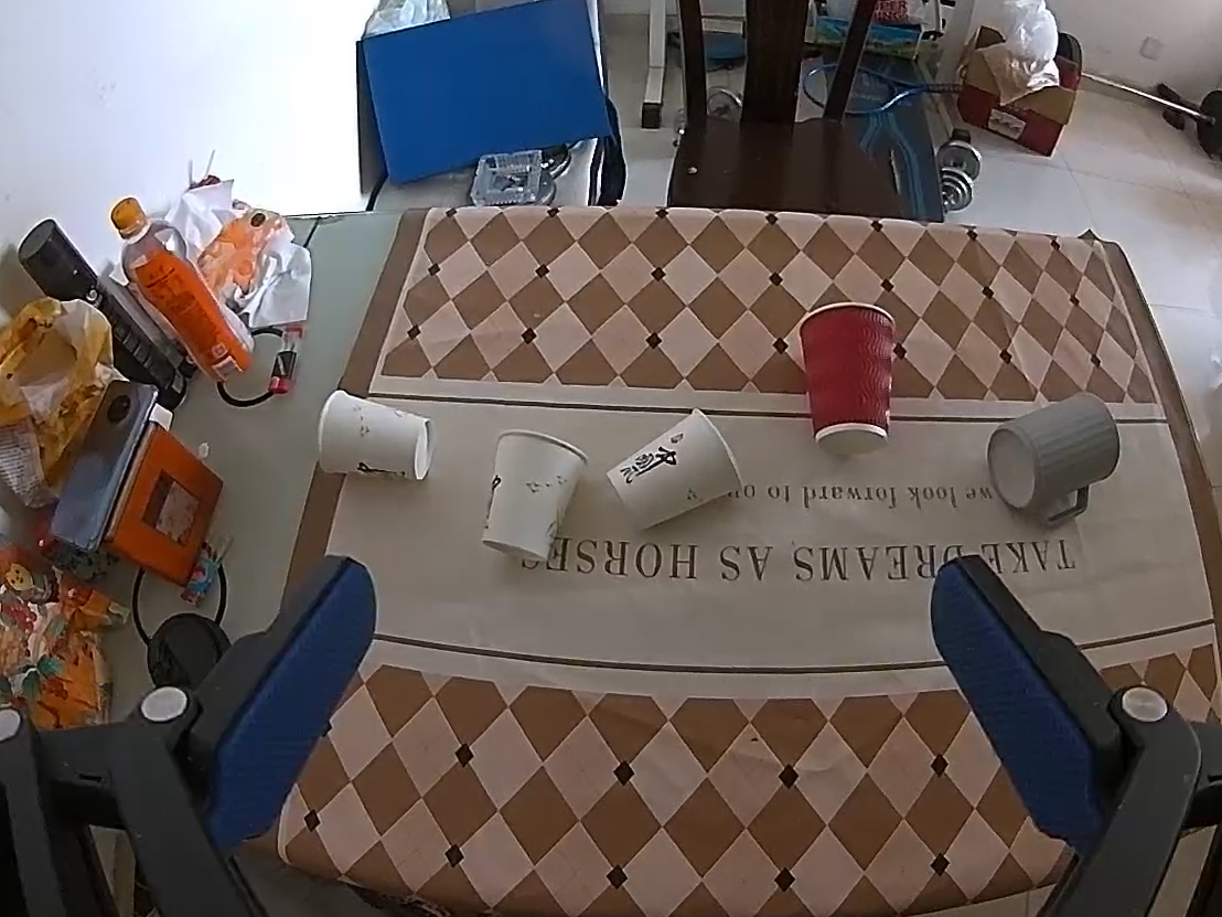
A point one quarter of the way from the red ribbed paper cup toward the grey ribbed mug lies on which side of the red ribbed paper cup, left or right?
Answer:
right
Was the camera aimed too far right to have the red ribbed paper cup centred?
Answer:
no
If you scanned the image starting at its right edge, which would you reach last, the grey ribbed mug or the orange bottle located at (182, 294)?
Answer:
the orange bottle
